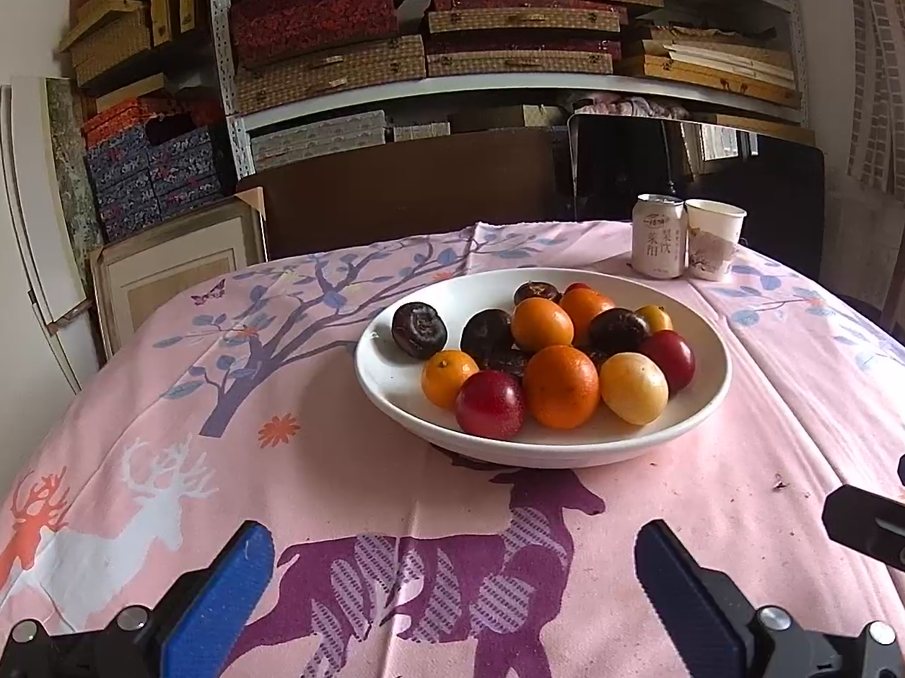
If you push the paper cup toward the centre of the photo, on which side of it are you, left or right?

right

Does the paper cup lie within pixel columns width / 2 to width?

yes

